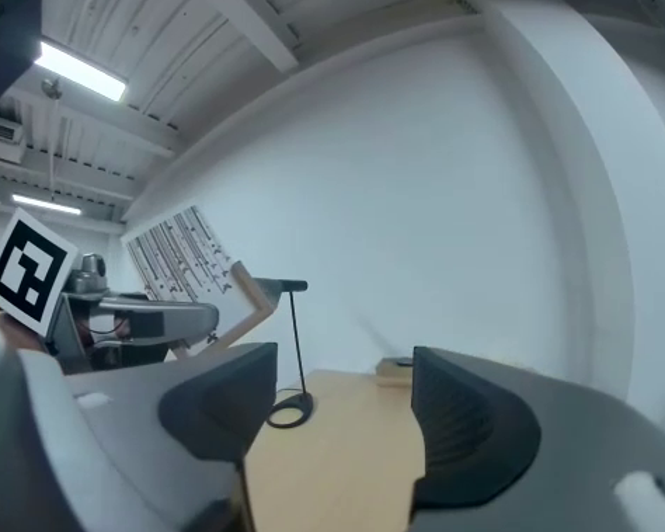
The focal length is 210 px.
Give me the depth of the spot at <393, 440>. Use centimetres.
47.1 cm
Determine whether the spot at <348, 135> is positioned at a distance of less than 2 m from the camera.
yes
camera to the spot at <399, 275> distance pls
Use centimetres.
90.3 cm
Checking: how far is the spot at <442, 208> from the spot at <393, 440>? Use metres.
0.845 m
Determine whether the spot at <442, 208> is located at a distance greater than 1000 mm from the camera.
no
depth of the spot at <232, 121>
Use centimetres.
147.7 cm
